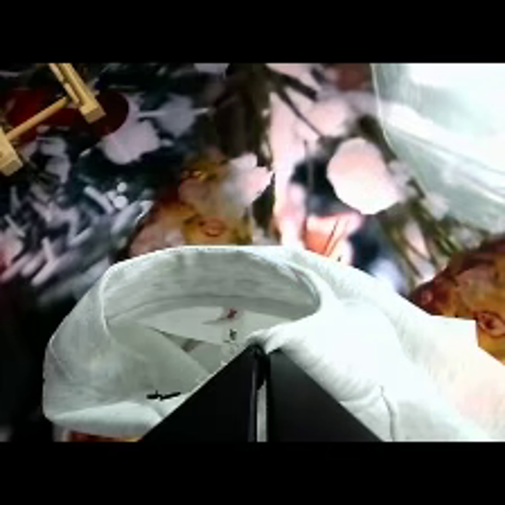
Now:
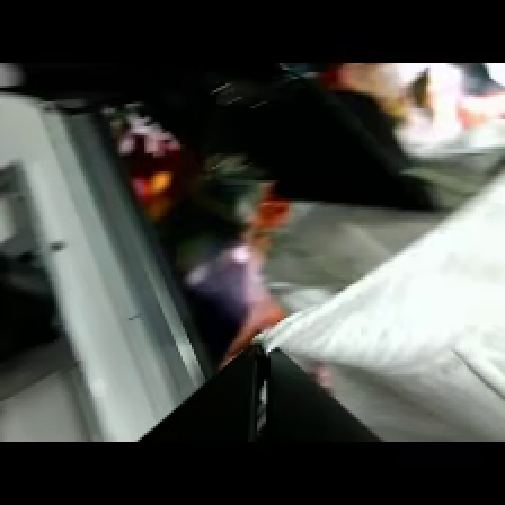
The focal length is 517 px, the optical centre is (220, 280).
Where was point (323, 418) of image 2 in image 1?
on the gripper
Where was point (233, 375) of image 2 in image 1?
on the gripper
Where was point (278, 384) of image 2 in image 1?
on the gripper
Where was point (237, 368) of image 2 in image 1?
on the gripper
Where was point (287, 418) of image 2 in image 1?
on the gripper
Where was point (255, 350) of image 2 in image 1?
on the gripper
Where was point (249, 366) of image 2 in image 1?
on the gripper
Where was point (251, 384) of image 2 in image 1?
on the gripper
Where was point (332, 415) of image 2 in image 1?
on the gripper
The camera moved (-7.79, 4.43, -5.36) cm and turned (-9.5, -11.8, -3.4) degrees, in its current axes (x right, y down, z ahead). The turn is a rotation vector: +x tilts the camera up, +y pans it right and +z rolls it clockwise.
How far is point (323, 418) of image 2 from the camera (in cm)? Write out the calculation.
In image 1: it moves with the camera, so can't triangulate
Depth by eye ≈ 11.3 cm
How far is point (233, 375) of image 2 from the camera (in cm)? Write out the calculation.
In image 1: it moves with the camera, so can't triangulate
Depth by eye ≈ 13.8 cm
